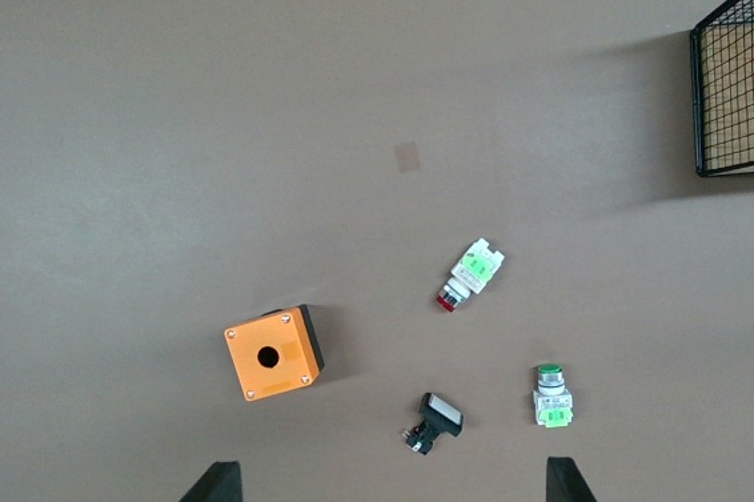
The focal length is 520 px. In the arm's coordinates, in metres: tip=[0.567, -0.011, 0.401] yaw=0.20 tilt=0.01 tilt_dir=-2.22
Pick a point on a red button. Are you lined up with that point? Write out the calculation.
Red button: pixel (469, 274)
Spot straight below the gripper: (425, 296)
Gap right in the picture ~ 0.047 m
Gap up in the picture ~ 0.026 m
Picture right, in the arm's axes = (cos(yaw), sin(yaw)) = (cos(0.20), sin(0.20)) = (0.980, 0.199)
Picture up, in the arm's axes = (-sin(yaw), cos(yaw)) = (-0.199, 0.980)
Move = gap right * picture right + gap up * picture up = 0.047 * (0.980, 0.199) + 0.026 * (-0.199, 0.980) = (0.041, 0.035) m
Goal = tip + move = (0.567, -0.011) + (0.041, 0.035) = (0.608, 0.024) m
Length of the move = sqrt(0.041**2 + 0.035**2) = 0.054 m
Lined up (within 0.02 m)? 0.054 >= 0.02, so no
